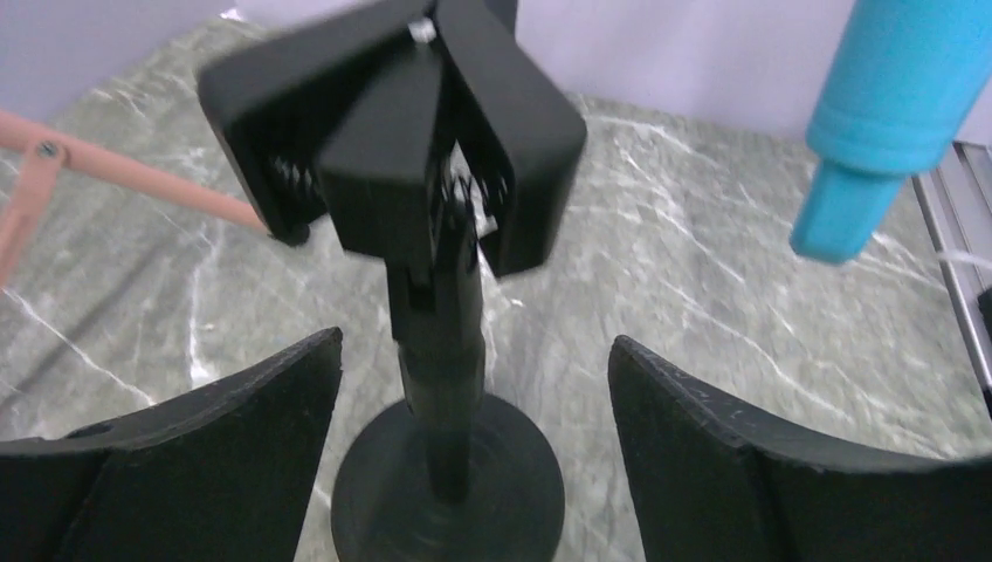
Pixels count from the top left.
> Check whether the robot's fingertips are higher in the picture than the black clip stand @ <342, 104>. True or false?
False.
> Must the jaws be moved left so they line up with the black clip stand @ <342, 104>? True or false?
True.
